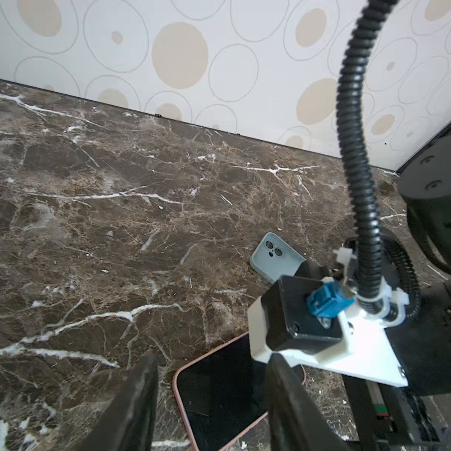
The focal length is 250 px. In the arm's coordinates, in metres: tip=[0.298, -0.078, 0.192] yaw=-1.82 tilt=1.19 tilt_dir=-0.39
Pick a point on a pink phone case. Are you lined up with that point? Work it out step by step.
Pink phone case: at (220, 346)
Going straight down, the gripper lands at: (140, 420)
Gap right in the image ≈ 0.076 m
Gap up in the image ≈ 0.063 m
Image right, in the arm's axes = (cos(yaw), sin(yaw)) = (cos(-1.82), sin(-1.82)) = (-0.247, -0.969)
Image up, in the arm's axes = (-sin(yaw), cos(yaw)) = (0.969, -0.247)
Move = gap right × image right + gap up × image up = 0.076 × (-0.247, -0.969) + 0.063 × (0.969, -0.247) = (0.042, -0.089) m
Target = tip + move = (0.298, -0.078) + (0.042, -0.089) = (0.340, -0.167) m
Distance to move = √(0.042² + (-0.089)²) = 0.098 m
Lined up (within 0.02 m)? 0.098 ≥ 0.02, so no
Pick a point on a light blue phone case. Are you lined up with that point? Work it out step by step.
Light blue phone case: at (275, 260)
Going straight down, the gripper lands at: (140, 420)
Gap right in the image ≈ 0.173 m
Gap up in the image ≈ 0.191 m
Image right, in the arm's axes = (cos(yaw), sin(yaw)) = (cos(-1.82), sin(-1.82)) = (-0.247, -0.969)
Image up, in the arm's axes = (-sin(yaw), cos(yaw)) = (0.969, -0.247)
Move = gap right × image right + gap up × image up = 0.173 × (-0.247, -0.969) + 0.191 × (0.969, -0.247) = (0.142, -0.215) m
Target = tip + move = (0.298, -0.078) + (0.142, -0.215) = (0.440, -0.293) m
Distance to move = √(0.142² + (-0.215)²) = 0.258 m
Lined up (within 0.02 m)? 0.258 ≥ 0.02, so no
